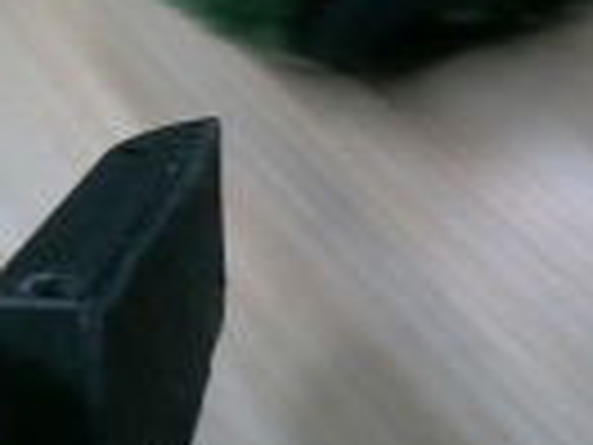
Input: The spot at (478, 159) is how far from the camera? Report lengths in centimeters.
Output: 12.7 centimeters.
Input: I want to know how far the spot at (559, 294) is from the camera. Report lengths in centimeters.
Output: 11.7 centimeters.
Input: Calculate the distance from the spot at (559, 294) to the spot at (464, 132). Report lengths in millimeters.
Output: 26 millimeters.
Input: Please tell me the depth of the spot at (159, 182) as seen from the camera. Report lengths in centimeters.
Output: 8.3 centimeters.
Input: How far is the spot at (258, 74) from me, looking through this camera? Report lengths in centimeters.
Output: 14.1 centimeters.
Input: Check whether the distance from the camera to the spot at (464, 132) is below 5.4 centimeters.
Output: No.
